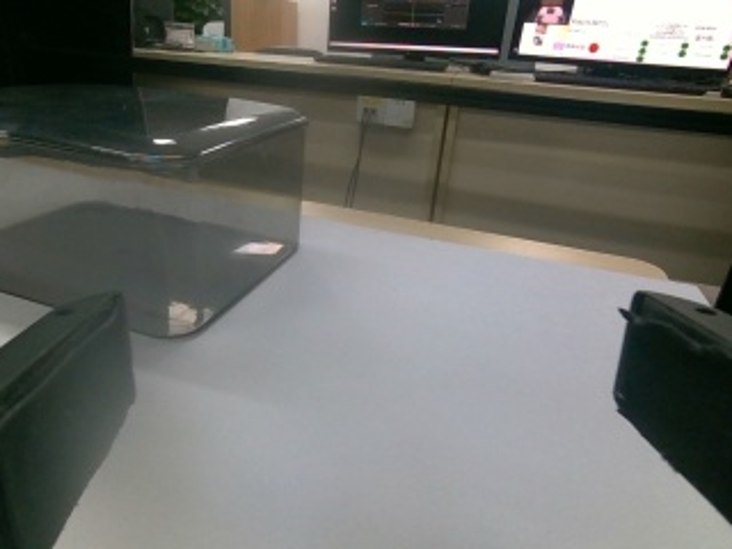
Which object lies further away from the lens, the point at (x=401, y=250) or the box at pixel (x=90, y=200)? The point at (x=401, y=250).
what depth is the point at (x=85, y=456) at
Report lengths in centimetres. About 7.1 centimetres.
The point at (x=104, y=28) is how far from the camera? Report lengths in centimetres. About 123.9 centimetres.
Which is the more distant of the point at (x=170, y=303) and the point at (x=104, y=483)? The point at (x=170, y=303).
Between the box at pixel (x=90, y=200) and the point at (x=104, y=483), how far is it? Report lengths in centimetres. About 13.5 centimetres.
